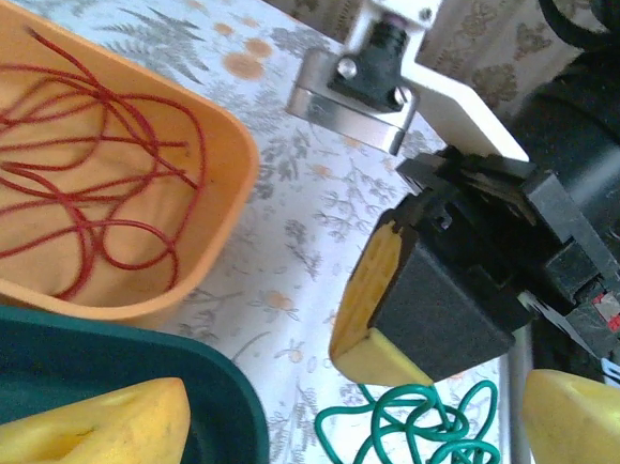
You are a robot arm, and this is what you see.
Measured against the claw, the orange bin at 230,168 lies left.
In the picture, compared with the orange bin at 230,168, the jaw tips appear lower.
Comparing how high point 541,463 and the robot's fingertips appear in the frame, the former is lower.
